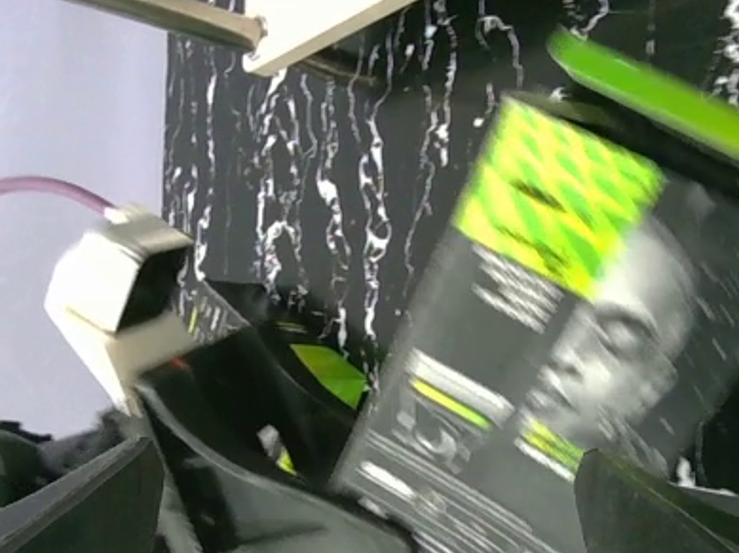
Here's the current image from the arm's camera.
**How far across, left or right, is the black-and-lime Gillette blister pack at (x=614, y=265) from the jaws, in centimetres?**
7.6 cm right

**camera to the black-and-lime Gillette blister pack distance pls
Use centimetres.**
~22.4 cm

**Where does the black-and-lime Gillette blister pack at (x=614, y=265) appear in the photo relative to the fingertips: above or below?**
above

